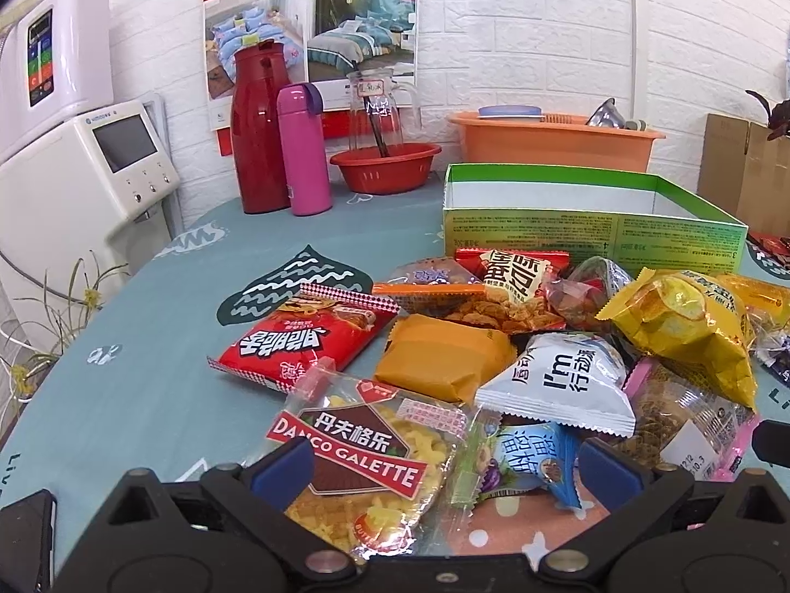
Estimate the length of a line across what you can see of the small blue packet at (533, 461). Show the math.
Actual size ≈ 3.1 cm
Opposite edges: (531, 490), (536, 423)
Size in pixels = √((536 − 531)² + (490 − 423)²) = 67 px
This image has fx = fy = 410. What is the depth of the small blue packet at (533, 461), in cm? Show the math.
Distance = focal length × actual size / size in pixels = 410 × 3.1 / 67 = 19.0 cm
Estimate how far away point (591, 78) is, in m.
0.644
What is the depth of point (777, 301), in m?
0.240
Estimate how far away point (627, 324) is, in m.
0.203
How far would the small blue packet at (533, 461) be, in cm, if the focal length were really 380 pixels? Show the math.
Distance = focal length × actual size / size in pixels = 380 × 3.1 / 67 = 17.6 cm
